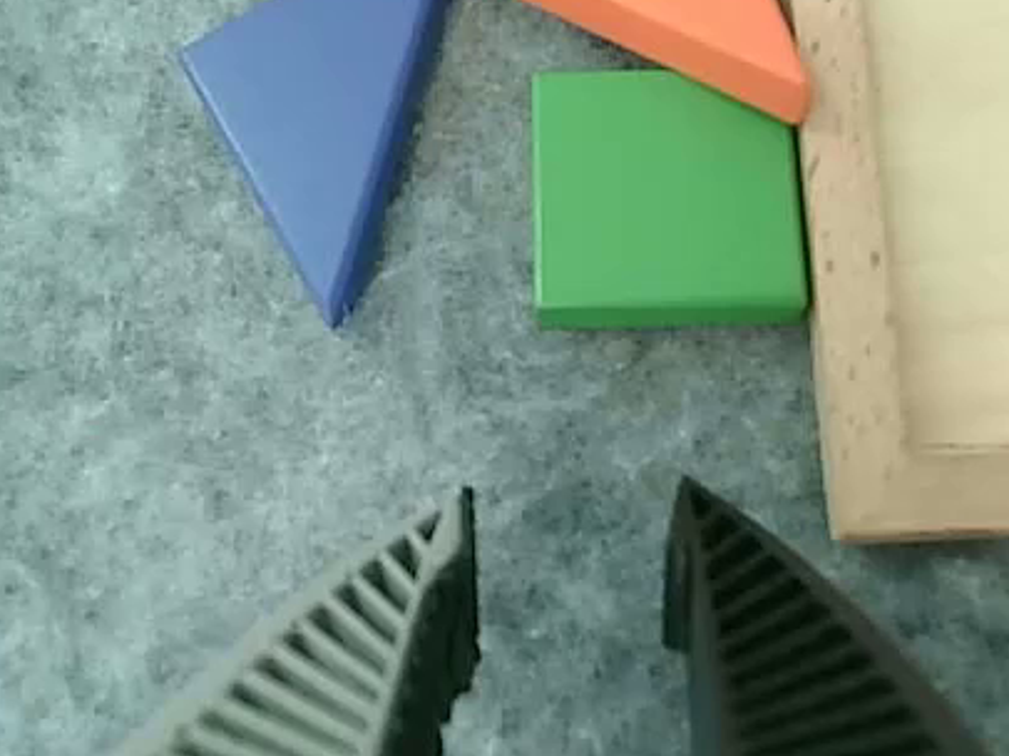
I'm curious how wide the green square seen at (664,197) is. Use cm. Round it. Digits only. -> 3
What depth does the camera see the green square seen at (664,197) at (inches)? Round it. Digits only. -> 6
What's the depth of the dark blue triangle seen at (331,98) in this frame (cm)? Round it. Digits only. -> 15
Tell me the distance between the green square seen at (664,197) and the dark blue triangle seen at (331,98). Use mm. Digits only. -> 47
